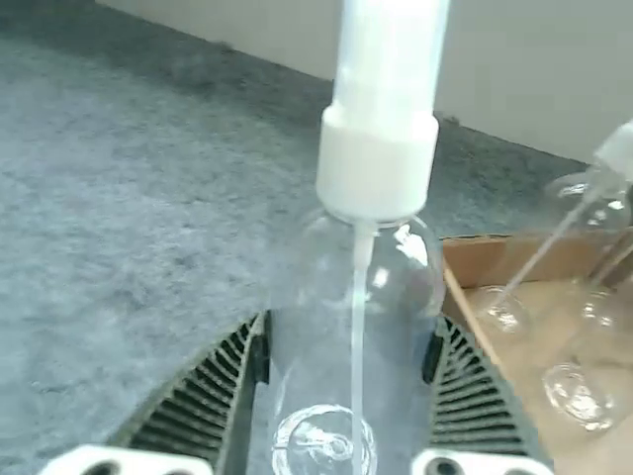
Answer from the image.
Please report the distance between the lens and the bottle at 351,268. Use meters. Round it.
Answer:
~0.09 m
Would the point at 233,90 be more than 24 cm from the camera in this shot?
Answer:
yes
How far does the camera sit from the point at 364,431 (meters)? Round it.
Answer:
~0.11 m
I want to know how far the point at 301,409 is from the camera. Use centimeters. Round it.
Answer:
~11 cm
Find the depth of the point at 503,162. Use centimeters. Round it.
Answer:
~40 cm
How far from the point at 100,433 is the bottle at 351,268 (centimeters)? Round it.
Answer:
~16 cm
